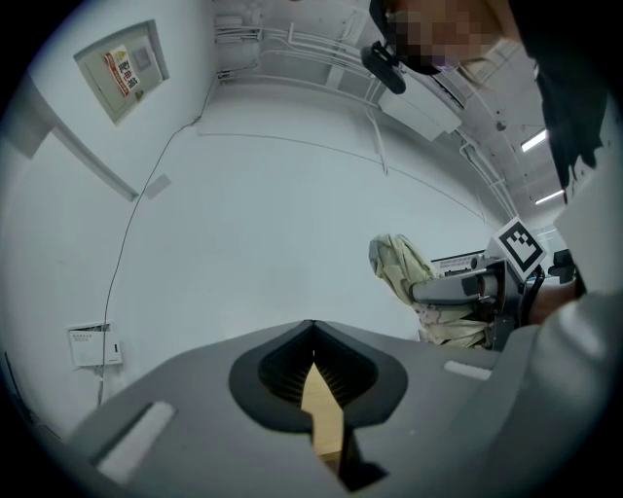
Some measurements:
<question>what's the gap in depth from point (188, 254) to point (328, 168)
[centimetres]</question>
<answer>31.9 centimeters</answer>
<question>what's the gap in depth from point (391, 242) to point (402, 233)
[centimetres]</question>
<answer>79.2 centimeters</answer>
<question>what's the gap in depth from point (208, 311) to point (263, 138)
[centimetres]</question>
<answer>31.0 centimeters</answer>
<question>what's the gap in depth from the umbrella at (409, 277) to point (229, 286)
[centimetres]</question>
<answer>51.5 centimeters</answer>
<question>So how far is the umbrella at (409, 277) from point (328, 168)? [centimetres]</question>
<answer>102.8 centimeters</answer>
